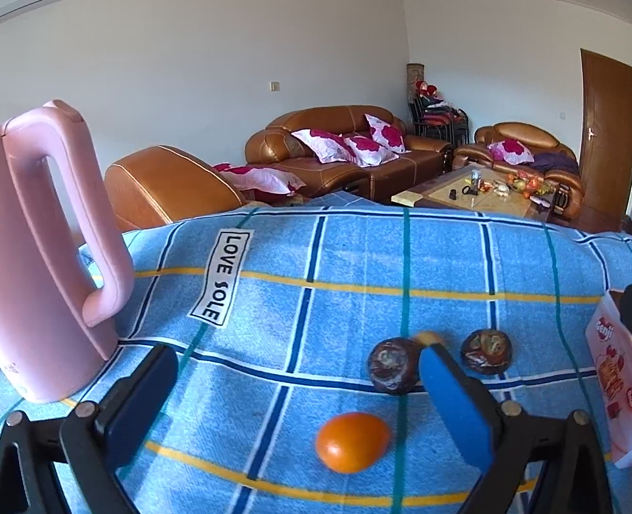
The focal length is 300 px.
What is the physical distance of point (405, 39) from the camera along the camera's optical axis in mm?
3307

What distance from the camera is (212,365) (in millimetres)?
191

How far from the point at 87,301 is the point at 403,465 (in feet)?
0.81

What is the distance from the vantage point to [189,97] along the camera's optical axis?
1.82 meters

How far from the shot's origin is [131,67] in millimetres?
1408

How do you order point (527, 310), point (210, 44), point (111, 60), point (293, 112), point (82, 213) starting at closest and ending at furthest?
point (82, 213), point (527, 310), point (111, 60), point (210, 44), point (293, 112)

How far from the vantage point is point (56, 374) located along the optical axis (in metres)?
0.15

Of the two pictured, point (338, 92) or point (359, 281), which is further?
point (338, 92)

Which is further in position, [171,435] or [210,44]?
[210,44]

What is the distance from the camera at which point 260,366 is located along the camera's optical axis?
19.7 centimetres

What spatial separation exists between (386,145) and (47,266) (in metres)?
2.88

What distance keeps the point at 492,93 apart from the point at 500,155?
3.923 feet

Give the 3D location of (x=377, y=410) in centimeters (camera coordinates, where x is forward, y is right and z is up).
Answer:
(16.4, 4.0, -9.6)

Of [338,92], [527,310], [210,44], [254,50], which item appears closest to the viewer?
[527,310]

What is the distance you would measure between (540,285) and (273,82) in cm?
265.1

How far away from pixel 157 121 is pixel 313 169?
1182mm

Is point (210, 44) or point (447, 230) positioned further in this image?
point (210, 44)

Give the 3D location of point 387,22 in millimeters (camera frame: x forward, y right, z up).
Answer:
(2968, 1042, 3193)

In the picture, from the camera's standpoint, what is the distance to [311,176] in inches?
71.08

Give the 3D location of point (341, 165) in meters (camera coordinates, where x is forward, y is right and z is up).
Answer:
(1.935, 0.181, 0.625)

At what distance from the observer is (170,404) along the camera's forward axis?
162mm

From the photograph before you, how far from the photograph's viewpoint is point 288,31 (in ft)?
7.04

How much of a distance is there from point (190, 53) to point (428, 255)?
2.33 metres
